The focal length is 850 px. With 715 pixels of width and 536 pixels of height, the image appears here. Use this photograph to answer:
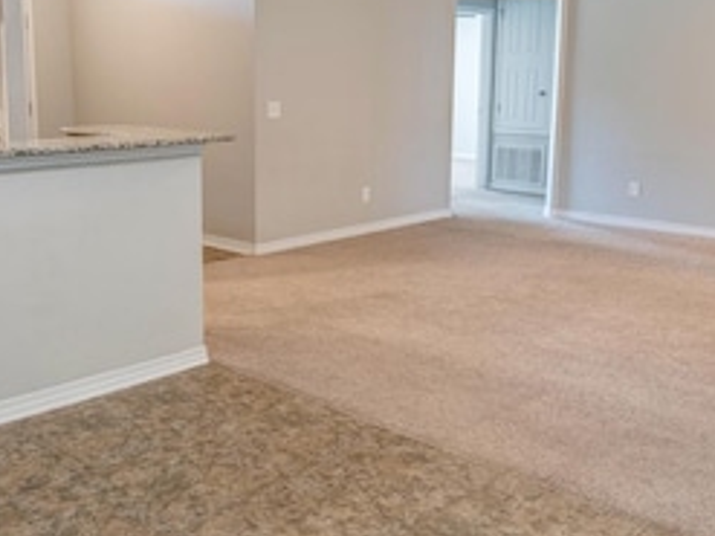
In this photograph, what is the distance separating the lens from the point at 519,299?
520 centimetres

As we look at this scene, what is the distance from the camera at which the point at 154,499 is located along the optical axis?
273cm

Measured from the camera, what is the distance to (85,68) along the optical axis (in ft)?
23.2

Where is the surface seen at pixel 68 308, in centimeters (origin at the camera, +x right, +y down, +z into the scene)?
(-119, 16, 340)

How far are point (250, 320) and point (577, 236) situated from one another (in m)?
3.45

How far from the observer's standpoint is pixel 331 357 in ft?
13.5

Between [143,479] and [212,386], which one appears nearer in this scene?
[143,479]

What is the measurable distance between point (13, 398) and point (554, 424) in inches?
83.5

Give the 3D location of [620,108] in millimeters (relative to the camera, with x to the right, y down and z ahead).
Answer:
(2236, -1388, 7456)

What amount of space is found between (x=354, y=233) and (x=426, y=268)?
116cm

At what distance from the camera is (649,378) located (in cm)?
398

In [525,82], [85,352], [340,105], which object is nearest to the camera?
[85,352]

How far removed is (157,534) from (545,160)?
24.0 ft

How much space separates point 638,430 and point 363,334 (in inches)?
59.6

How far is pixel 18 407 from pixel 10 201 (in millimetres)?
816

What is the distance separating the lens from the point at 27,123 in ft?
14.9

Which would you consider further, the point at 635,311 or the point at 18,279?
the point at 635,311

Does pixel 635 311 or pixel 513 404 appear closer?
pixel 513 404

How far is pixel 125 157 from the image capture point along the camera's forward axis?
3.49 meters

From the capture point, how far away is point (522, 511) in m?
2.77

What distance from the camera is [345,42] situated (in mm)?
6498

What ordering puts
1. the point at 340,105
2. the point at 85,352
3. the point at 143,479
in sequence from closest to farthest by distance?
the point at 143,479
the point at 85,352
the point at 340,105

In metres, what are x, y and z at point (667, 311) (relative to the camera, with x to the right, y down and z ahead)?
(1.74, 0.23, 5.05)
